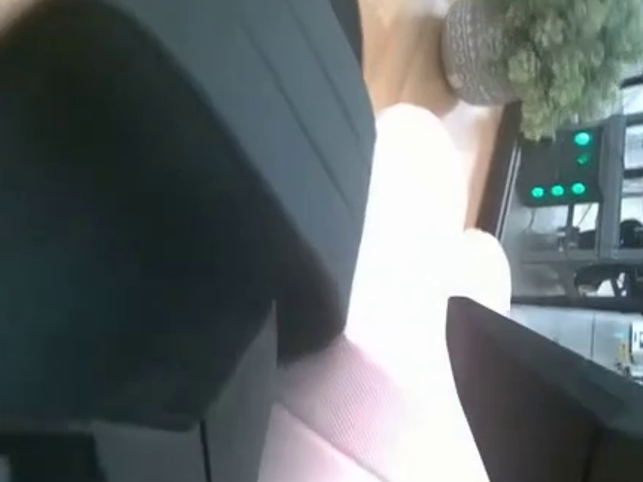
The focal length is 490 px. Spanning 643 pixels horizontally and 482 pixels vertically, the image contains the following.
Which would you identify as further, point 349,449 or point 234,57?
point 349,449

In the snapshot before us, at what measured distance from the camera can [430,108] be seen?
0.38 metres

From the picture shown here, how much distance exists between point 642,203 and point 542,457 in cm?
356.8

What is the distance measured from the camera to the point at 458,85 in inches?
15.37

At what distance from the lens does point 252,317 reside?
0.09 m

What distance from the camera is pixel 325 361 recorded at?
0.12 metres

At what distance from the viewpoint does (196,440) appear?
60 mm

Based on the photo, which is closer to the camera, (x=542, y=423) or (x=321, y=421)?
(x=542, y=423)

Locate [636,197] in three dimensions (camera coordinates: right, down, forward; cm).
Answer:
(200.2, -27.5, 306.7)

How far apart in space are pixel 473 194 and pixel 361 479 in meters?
0.37

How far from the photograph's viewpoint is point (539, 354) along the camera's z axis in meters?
0.07

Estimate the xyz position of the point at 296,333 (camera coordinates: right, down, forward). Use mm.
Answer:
(-6, 21, 111)

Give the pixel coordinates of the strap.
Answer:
[129, 170]

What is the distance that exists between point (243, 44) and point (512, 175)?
0.43 metres

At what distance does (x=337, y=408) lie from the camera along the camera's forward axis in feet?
0.37

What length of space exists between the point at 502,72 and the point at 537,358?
1.037 feet

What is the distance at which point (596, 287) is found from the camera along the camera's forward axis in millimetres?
3130

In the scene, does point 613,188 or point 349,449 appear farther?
point 613,188
